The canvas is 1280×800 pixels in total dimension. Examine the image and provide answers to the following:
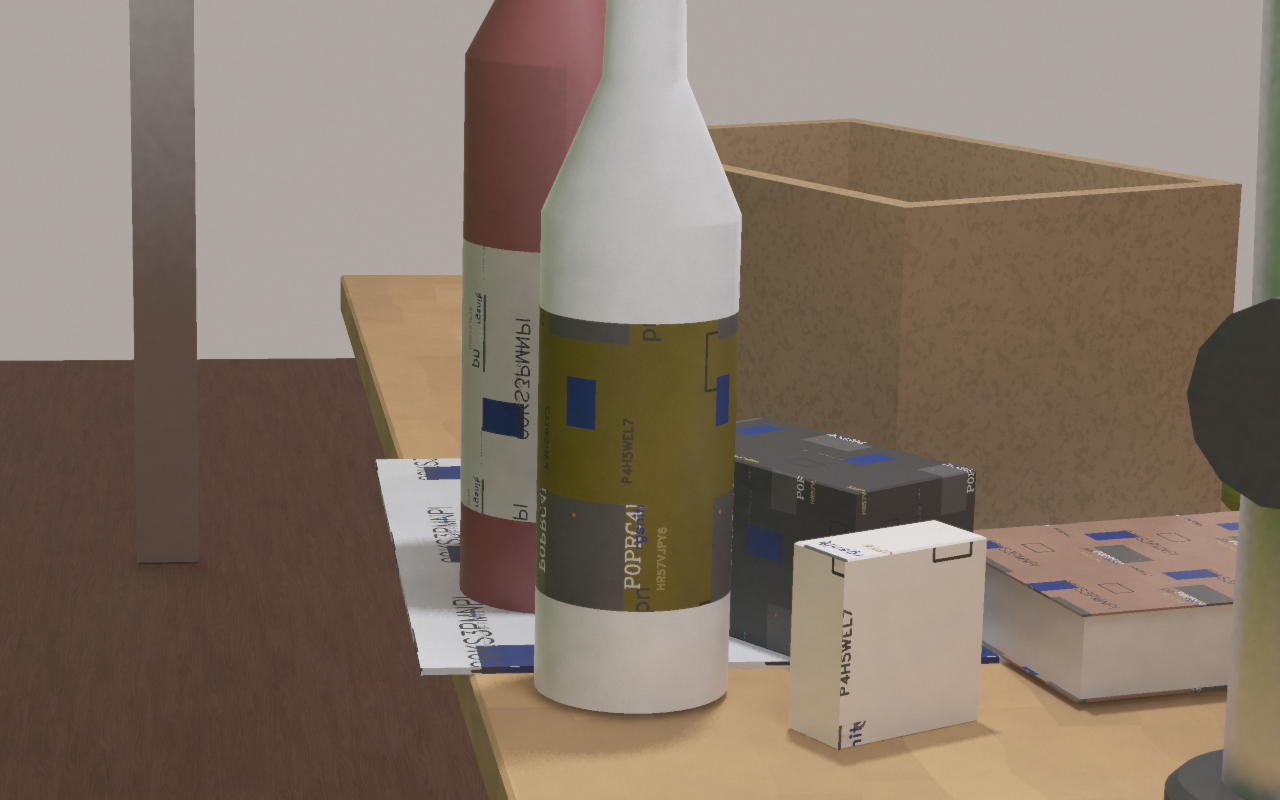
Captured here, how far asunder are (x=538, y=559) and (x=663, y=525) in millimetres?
58

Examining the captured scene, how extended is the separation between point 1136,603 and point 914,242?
8.04 inches

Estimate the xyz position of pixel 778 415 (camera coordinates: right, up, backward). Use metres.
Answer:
(0.064, -0.007, -1.320)

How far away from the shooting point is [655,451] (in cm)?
105.8

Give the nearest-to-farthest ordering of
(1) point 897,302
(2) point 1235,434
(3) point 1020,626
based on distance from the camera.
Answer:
1. (2) point 1235,434
2. (3) point 1020,626
3. (1) point 897,302

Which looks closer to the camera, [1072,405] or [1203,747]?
[1203,747]

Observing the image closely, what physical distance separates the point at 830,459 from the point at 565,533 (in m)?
0.145

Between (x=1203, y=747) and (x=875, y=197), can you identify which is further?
(x=875, y=197)

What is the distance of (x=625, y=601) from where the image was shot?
1069mm

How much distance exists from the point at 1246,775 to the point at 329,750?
2593mm

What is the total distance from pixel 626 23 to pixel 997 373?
0.305m

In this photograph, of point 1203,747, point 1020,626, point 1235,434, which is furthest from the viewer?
point 1020,626

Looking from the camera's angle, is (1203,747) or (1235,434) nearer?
(1235,434)

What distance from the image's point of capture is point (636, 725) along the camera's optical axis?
3.522ft

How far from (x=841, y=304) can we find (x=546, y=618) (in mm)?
254

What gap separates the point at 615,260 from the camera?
1044 mm

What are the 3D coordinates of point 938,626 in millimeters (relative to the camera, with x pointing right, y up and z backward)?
(112, -85, -1066)

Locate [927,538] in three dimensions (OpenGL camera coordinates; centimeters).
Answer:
(10.8, -5.2, -106.8)

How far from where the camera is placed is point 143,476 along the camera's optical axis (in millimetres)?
4192

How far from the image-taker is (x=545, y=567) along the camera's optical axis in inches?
42.81

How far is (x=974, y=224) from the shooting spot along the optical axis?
4.097 feet

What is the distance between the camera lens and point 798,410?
130.6 cm

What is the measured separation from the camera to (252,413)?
5.278 m
